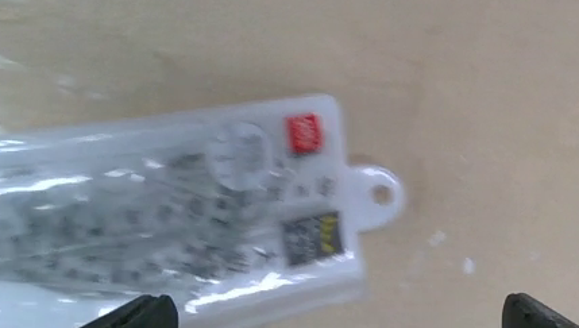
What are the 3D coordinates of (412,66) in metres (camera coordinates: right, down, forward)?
(0.051, -0.040, 0.237)

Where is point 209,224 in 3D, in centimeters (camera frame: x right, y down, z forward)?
(-2.7, 2.2, 21.0)

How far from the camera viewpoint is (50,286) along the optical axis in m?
0.195

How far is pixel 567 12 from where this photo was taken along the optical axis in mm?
263

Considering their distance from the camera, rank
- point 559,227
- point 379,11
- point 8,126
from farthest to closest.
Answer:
point 559,227 → point 379,11 → point 8,126

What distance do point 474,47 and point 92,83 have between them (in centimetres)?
15.2

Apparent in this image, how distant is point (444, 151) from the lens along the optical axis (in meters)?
0.245

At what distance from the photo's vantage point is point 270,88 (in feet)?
0.718

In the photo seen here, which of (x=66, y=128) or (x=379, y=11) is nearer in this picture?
(x=66, y=128)

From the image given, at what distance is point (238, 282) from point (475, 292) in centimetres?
11.2

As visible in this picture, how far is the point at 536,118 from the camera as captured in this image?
260 millimetres

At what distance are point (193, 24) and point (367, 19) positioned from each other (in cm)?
6.7

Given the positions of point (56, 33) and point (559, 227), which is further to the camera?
point (559, 227)

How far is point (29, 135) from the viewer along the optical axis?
0.194 metres

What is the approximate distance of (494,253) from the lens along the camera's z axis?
10.08 inches

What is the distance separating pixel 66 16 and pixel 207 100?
5.0 centimetres

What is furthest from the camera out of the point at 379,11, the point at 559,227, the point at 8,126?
the point at 559,227

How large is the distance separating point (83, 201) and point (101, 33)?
0.055m

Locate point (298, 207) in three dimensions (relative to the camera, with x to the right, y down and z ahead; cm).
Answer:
(0.4, 1.6, 21.9)

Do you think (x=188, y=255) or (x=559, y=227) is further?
(x=559, y=227)

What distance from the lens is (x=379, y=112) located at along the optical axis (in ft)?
0.767

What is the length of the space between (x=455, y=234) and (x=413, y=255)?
2.3cm

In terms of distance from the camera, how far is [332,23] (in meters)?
0.225
